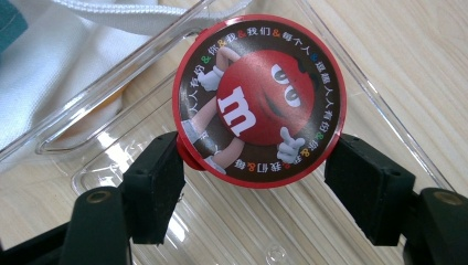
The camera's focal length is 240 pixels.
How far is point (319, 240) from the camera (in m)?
0.166
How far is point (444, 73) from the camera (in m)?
0.178
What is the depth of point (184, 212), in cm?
16.1
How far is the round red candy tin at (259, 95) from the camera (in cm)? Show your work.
Actual size ≈ 5.6 cm
Opposite edges: (259, 14), (259, 187)
Size in pixels = 187 - 14 = 173 px
Distance = focal length × actual size / size in pixels = 240 × 5.6 / 173 = 7.8 cm
